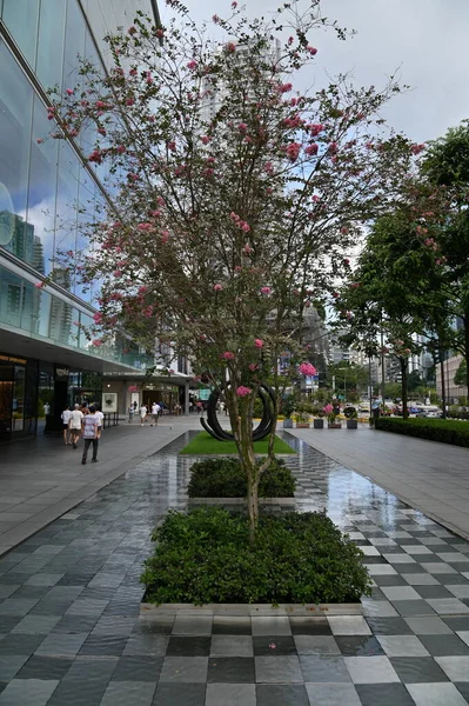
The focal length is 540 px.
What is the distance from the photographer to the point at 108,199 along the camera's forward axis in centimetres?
821

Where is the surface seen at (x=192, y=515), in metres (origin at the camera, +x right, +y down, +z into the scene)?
(-0.48, 1.84, 6.10)

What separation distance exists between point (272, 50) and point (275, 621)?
5.74m

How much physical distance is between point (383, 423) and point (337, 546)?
26676 mm

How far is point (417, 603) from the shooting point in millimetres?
4957

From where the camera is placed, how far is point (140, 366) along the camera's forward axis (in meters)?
30.6

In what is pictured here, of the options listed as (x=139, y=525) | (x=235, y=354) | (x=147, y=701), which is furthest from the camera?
(x=139, y=525)

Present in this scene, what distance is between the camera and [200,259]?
5547 mm

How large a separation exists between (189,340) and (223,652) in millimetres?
2704

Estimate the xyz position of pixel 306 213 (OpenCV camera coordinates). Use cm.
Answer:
(78, -152, 589)

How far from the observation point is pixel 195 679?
355cm

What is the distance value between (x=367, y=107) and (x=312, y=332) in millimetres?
2677

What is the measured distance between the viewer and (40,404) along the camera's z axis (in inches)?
1209

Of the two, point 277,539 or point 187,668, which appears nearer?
point 187,668

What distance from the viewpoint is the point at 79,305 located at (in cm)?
1903

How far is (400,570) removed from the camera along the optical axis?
5.92m

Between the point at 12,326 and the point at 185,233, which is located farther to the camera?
the point at 12,326

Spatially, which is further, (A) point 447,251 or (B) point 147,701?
(A) point 447,251

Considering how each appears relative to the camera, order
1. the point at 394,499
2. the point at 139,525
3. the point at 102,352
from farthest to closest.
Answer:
the point at 102,352 > the point at 394,499 > the point at 139,525

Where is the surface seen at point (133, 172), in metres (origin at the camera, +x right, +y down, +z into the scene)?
(-1.23, -2.19, 6.55)

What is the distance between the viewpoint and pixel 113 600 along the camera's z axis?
4914mm

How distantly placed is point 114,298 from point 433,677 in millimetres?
4640

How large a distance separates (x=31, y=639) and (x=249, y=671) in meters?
1.72
